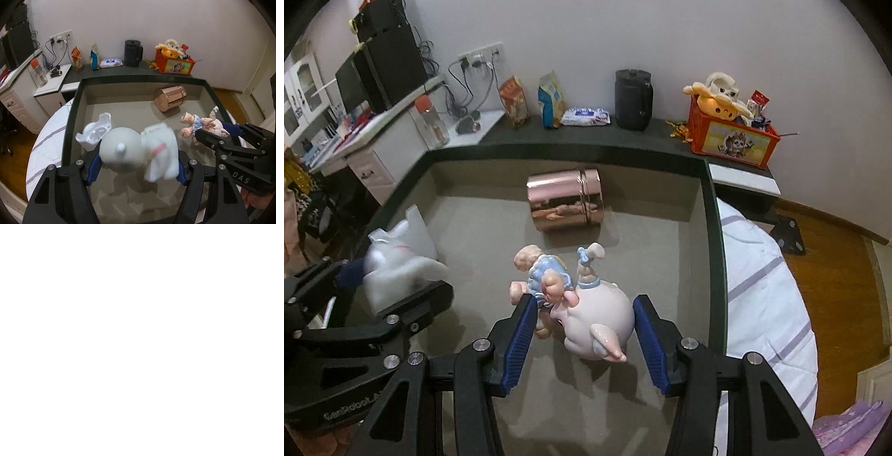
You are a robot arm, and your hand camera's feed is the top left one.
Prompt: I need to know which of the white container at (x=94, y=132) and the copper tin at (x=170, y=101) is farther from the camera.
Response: The copper tin

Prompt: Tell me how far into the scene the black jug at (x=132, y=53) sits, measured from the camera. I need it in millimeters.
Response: 749 mm

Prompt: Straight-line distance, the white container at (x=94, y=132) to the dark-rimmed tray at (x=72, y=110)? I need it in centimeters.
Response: 5.2 cm

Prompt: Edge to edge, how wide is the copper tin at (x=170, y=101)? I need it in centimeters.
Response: 4.1 cm

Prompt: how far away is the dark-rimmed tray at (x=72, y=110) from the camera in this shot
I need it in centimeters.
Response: 13.4 cm

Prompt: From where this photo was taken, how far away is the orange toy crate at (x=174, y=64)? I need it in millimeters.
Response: 774 mm

